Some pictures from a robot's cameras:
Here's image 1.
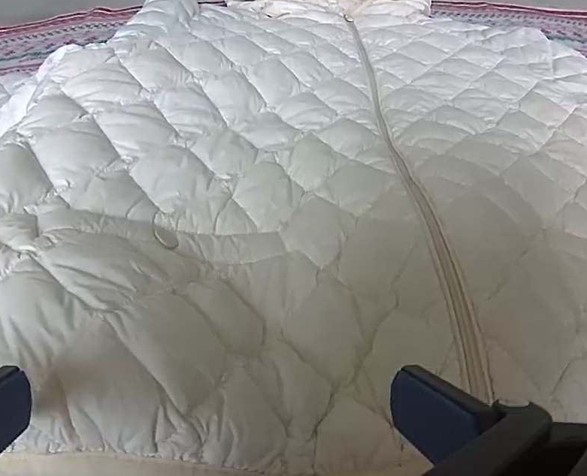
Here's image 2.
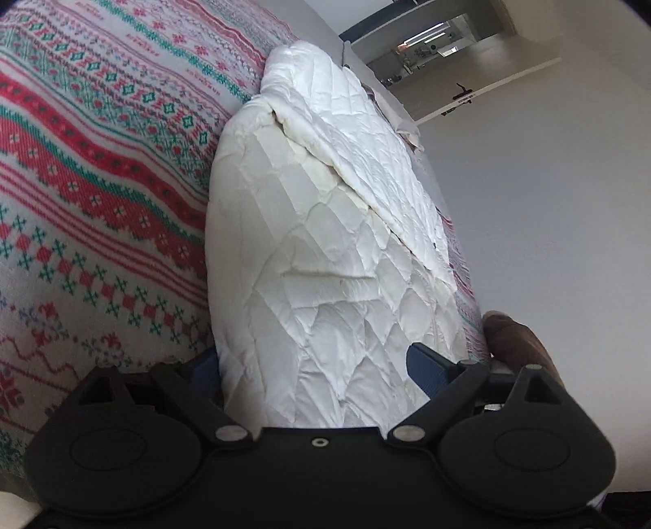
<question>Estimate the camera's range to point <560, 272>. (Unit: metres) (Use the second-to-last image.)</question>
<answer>0.267 metres</answer>
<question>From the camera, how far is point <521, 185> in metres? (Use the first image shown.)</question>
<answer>0.318 metres</answer>
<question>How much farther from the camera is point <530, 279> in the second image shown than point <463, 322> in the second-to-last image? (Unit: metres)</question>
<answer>1.128 metres</answer>
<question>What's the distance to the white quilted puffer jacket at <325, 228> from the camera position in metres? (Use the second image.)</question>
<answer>0.232 metres</answer>
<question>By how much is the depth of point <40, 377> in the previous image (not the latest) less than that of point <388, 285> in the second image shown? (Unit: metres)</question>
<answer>0.127 metres</answer>
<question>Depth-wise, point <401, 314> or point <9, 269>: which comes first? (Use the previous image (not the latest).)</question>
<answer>point <9, 269></answer>
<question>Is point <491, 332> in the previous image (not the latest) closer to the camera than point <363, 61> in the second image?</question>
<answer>yes</answer>
